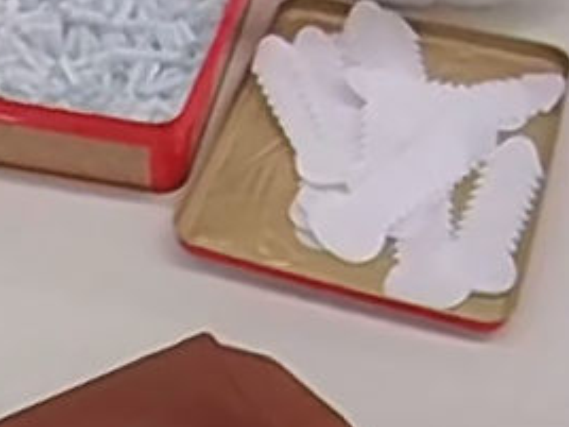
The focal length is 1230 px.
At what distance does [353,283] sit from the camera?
691 millimetres

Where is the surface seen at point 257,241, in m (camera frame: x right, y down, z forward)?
(-0.016, 0.016, 0.713)

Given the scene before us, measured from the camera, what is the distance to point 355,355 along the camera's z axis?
67.8cm

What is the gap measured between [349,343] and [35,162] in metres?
0.221

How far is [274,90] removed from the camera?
0.794 metres

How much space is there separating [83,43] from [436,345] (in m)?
0.314

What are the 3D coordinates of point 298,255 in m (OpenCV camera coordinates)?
(0.008, 0.024, 0.705)

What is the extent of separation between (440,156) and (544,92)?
9.0 cm

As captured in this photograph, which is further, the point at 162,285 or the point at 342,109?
the point at 342,109

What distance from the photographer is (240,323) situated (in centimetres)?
68.7

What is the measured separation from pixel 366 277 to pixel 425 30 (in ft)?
0.744

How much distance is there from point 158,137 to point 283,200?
8.4 centimetres

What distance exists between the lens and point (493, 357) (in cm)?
65.8

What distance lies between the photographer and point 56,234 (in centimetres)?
71.4

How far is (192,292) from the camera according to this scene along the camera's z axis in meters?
0.692

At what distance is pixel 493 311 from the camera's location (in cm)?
68.8

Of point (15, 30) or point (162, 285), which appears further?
point (15, 30)

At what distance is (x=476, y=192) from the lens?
750 mm

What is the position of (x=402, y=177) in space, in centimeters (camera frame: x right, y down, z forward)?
(7.1, -2.2, 75.5)

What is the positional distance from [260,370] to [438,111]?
28.6 centimetres
